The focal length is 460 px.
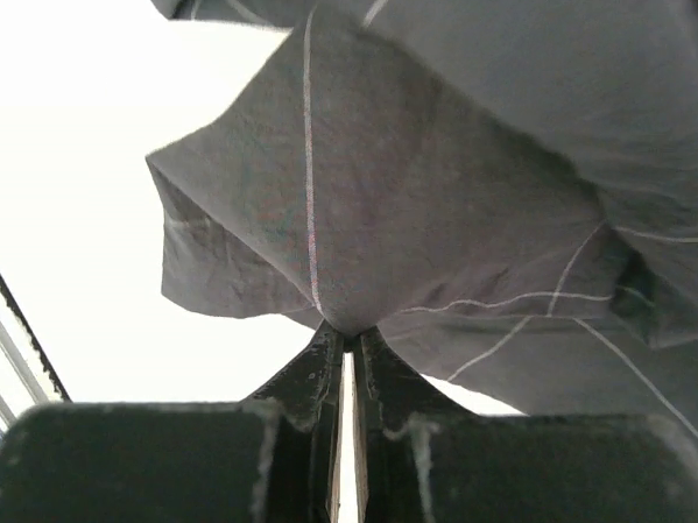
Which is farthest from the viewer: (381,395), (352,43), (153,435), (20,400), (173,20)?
(20,400)

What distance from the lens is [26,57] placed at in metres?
0.164

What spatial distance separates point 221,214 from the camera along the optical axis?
140 millimetres

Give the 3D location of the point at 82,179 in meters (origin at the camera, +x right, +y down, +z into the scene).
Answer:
(-0.111, -0.034, 0.188)

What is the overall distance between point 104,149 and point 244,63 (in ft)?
0.226

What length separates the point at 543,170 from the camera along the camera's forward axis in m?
0.144

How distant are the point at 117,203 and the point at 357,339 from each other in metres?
0.131

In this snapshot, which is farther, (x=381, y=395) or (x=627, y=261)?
(x=627, y=261)

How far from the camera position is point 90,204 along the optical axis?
19.4 cm

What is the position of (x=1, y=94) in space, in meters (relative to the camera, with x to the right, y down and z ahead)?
(-0.131, -0.063, 0.172)

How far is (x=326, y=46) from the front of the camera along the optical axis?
125 mm

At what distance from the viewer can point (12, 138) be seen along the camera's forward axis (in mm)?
181

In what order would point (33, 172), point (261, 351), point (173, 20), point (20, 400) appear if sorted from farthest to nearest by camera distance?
point (20, 400) > point (261, 351) > point (33, 172) > point (173, 20)

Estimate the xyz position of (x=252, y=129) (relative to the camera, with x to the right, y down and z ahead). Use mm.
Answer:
(-28, -38, 133)

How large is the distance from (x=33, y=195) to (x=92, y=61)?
0.227ft

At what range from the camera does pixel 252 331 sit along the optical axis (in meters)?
0.224

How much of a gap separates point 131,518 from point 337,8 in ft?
0.424

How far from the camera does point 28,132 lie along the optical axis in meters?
0.179

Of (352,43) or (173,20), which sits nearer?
(352,43)

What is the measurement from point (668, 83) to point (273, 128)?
103 millimetres

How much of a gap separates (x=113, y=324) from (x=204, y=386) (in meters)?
0.058

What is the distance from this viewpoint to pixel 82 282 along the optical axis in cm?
21.8

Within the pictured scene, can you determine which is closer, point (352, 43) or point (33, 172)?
point (352, 43)
